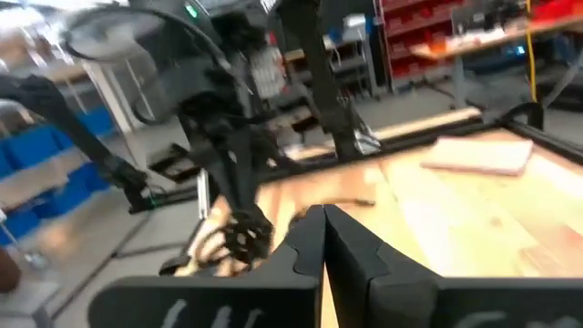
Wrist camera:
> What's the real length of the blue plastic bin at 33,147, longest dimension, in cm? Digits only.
48.1
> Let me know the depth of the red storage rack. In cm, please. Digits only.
401.9
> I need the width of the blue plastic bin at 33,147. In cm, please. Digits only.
32.1
